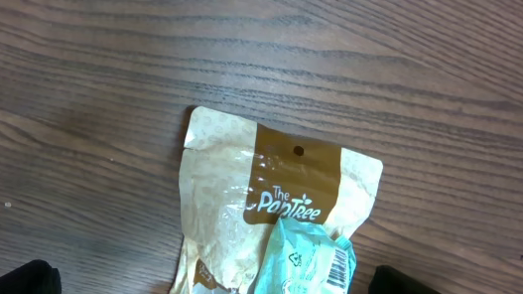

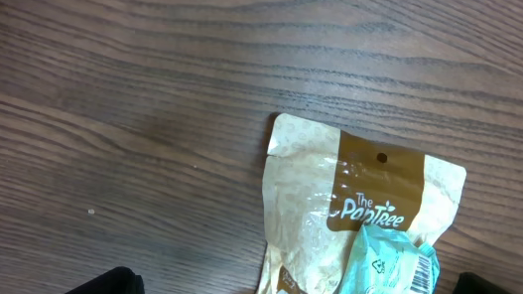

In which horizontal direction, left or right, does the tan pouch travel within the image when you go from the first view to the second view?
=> right
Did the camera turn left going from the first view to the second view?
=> yes
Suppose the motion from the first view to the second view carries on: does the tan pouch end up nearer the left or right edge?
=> right
